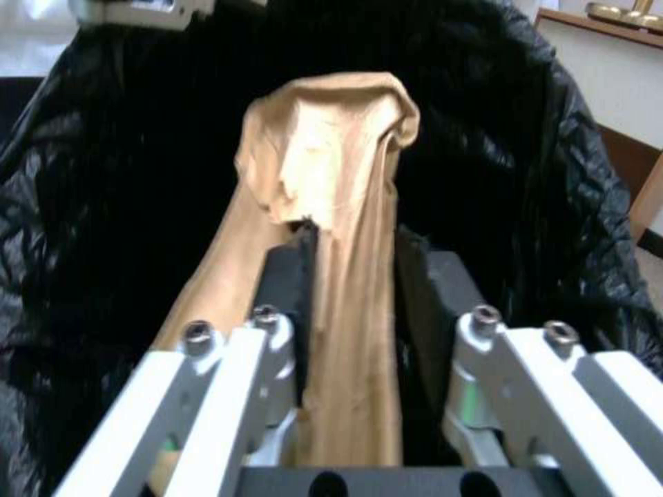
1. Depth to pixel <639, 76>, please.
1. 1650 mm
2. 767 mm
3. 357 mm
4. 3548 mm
2
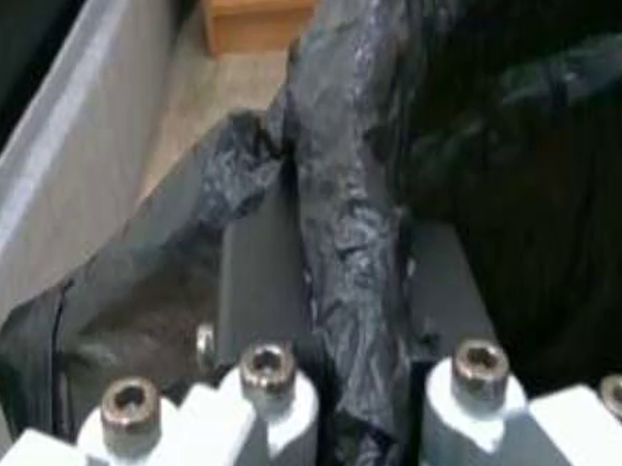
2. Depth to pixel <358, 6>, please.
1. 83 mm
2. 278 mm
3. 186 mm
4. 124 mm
4
